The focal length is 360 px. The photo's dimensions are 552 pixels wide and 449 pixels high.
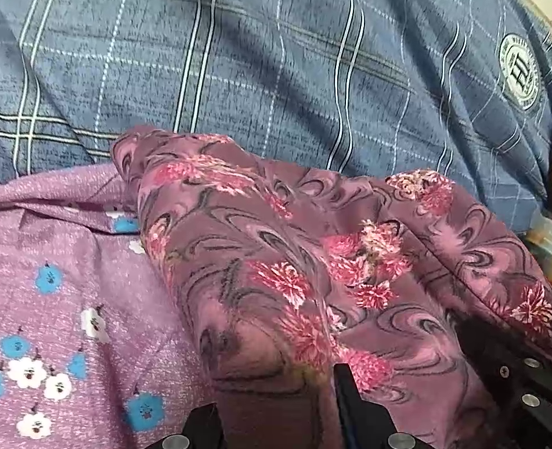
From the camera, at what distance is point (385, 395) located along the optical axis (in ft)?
0.450

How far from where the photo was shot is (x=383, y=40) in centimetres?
36.9

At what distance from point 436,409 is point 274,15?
0.350 m

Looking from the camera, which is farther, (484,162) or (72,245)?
(484,162)

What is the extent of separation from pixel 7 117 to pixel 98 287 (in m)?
0.187

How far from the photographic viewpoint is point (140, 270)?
27.4cm

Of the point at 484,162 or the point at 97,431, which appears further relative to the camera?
the point at 484,162

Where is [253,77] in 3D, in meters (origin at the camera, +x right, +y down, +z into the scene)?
(-0.021, -0.143, 0.334)

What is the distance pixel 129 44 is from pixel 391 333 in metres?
0.311

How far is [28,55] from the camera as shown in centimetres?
24.6

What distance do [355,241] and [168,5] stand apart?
27.2 centimetres

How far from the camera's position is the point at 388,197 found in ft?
0.746

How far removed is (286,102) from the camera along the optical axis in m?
0.350

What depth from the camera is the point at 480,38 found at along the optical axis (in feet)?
1.402

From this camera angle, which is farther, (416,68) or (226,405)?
(416,68)

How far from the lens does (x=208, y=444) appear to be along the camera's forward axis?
74 mm

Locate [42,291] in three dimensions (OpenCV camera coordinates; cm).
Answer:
(-17.4, 4.3, 22.8)
